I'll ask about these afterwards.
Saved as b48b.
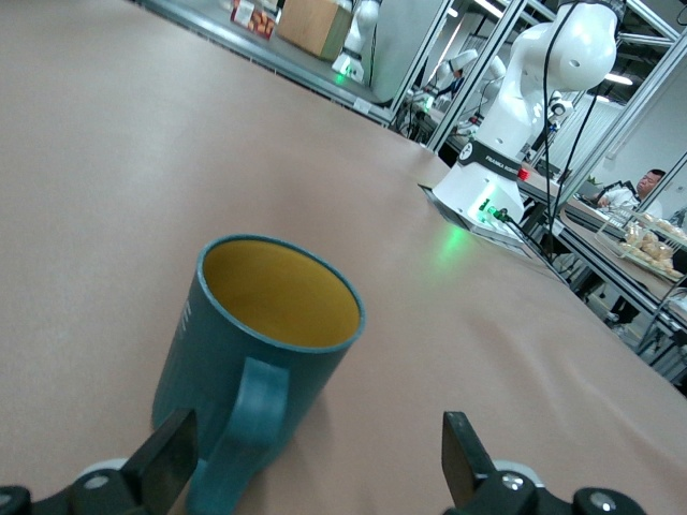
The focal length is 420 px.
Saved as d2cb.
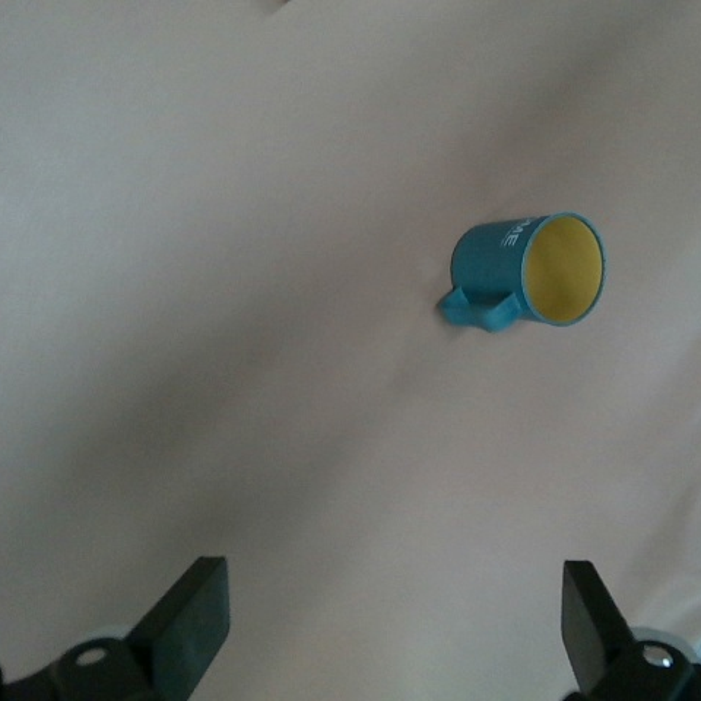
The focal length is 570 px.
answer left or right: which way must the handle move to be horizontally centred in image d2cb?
left
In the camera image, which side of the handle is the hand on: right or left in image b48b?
right
